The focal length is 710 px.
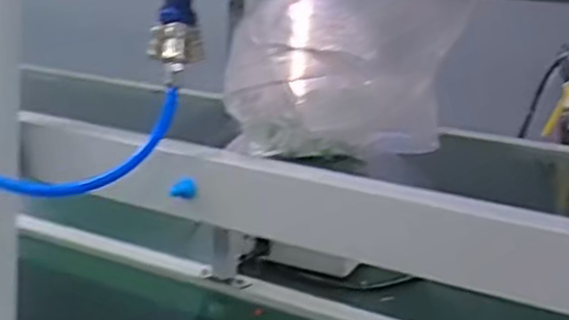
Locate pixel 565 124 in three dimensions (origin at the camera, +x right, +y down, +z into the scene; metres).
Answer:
(0.446, -0.056, 1.117)

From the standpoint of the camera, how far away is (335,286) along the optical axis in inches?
46.32

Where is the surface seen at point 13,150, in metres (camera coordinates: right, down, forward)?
(-0.271, -0.010, 0.720)

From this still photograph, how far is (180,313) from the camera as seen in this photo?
1172mm

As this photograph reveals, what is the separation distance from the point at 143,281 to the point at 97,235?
10.7cm

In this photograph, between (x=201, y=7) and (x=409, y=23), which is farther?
(x=201, y=7)

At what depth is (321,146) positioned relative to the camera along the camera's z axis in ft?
2.340

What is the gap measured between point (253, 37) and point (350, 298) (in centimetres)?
55.9

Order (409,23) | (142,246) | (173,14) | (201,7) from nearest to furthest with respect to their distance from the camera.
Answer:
(173,14), (409,23), (201,7), (142,246)

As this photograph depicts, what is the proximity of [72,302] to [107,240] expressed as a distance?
0.114 metres

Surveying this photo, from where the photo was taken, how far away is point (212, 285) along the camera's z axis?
3.814 ft

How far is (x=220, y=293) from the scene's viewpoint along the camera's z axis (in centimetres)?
116.7

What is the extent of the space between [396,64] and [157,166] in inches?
10.16

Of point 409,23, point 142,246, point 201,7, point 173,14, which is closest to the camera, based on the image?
point 173,14

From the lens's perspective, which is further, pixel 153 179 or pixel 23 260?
pixel 23 260

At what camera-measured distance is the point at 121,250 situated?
1.177 metres

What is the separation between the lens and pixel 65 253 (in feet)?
3.798

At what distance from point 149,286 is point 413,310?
0.430m

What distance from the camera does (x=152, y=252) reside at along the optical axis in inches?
47.09

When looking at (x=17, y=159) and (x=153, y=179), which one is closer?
(x=153, y=179)

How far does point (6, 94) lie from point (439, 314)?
699 mm

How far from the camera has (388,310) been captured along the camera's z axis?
1143mm

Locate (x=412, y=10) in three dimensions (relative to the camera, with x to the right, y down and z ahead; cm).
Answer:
(13.0, -15.0, 71.2)
